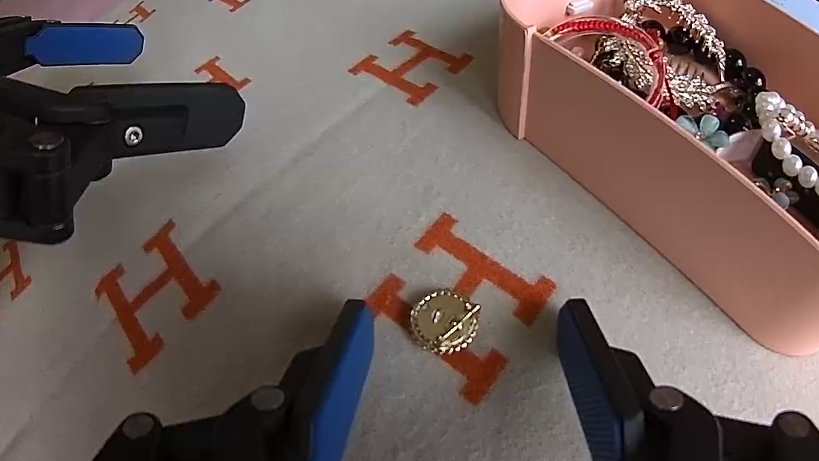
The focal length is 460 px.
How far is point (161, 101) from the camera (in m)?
0.10
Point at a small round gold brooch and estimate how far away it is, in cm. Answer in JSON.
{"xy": [443, 323], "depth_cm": 12.4}
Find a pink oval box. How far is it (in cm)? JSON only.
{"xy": [650, 199], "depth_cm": 13.3}
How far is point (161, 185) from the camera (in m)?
0.16
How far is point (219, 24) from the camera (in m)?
0.25
